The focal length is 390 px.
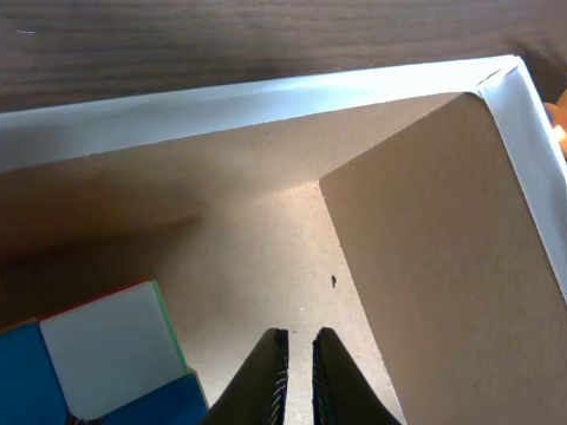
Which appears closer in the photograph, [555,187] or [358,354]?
[555,187]

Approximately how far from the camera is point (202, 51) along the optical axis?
170 millimetres

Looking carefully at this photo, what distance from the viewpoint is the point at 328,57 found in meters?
0.20

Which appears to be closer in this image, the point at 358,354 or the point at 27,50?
the point at 27,50

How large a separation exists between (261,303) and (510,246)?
94 mm

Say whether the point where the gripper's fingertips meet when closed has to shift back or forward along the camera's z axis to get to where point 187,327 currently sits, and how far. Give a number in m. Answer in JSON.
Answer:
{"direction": "forward", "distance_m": 0.047}

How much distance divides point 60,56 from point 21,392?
0.400 feet

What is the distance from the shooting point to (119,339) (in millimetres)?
85

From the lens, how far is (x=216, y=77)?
170 mm

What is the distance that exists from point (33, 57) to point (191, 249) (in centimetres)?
9.2

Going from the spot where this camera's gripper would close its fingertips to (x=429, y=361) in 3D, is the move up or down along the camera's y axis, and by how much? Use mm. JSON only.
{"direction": "down", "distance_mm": 20}

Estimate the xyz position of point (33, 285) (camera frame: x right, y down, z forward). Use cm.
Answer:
(-8.2, 2.4, 12.6)

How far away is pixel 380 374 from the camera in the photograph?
0.17 meters

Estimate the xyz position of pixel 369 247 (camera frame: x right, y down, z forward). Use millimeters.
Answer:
(34, 14, 151)

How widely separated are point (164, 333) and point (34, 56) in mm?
120

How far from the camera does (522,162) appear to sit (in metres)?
0.09

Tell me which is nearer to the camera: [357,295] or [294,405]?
[294,405]

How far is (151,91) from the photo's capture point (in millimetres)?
157

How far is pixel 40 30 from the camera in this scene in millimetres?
145

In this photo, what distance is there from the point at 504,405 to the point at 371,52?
17.9cm

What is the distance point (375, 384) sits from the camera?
167 mm

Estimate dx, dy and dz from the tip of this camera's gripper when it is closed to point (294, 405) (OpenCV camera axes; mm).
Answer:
(3, 43, 56)

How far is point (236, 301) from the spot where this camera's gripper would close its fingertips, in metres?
0.06

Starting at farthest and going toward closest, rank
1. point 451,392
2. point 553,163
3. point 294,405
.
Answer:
point 294,405, point 451,392, point 553,163

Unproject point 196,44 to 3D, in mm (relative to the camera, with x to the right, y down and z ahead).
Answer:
(-38, -74, 170)

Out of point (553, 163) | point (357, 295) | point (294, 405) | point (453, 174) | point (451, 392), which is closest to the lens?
point (553, 163)

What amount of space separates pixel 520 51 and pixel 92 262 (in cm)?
30.8
